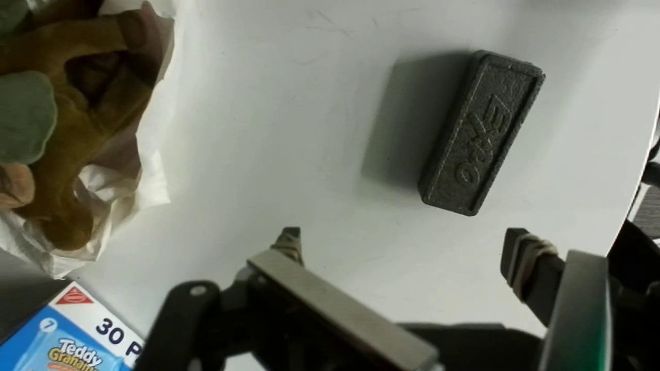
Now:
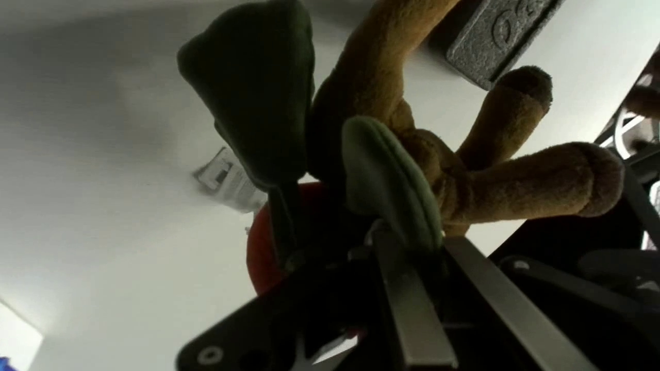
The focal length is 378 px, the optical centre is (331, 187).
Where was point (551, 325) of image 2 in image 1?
on the gripper
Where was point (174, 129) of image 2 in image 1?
hidden
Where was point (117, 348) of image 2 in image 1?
out of view
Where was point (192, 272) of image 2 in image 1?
hidden
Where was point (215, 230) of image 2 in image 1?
hidden
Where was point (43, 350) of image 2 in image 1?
out of view
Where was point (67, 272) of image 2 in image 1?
hidden
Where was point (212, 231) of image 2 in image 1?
hidden
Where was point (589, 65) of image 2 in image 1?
[578, 170]
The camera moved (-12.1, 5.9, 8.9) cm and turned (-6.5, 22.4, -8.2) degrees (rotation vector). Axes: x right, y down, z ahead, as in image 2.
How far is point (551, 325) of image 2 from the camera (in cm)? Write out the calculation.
Match in image 1: it moves with the camera, so can't triangulate
Depth ≈ 8.3 cm
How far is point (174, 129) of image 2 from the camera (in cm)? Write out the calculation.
Match in image 1: hidden, so can't triangulate
Depth ≈ 26.4 cm
